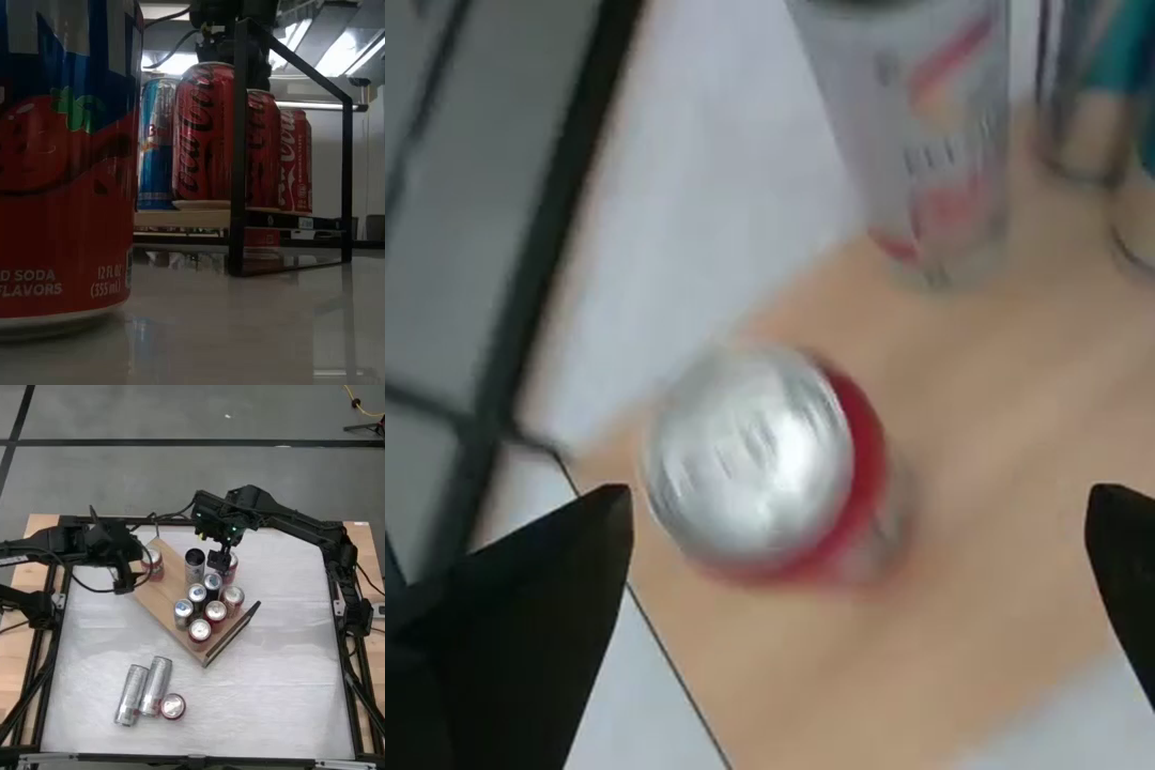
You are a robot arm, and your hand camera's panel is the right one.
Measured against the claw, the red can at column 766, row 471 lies left.
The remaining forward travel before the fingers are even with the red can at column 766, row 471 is 0.049 metres.
